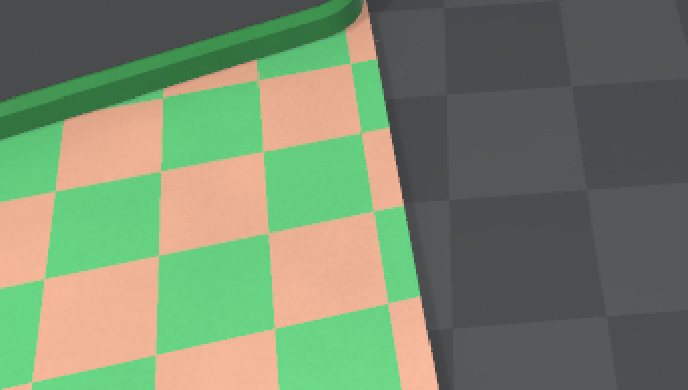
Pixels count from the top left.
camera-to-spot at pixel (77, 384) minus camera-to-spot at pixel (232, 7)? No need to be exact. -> About -3 centimeters.
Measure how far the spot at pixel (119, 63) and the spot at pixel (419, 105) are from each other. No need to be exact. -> About 6 centimeters.
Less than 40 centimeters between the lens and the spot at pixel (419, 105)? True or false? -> True.
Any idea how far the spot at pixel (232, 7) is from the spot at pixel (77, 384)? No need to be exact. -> About 7 centimeters.
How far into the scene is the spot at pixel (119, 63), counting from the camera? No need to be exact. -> About 16 centimeters.
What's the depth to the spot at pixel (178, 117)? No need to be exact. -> About 16 centimeters.
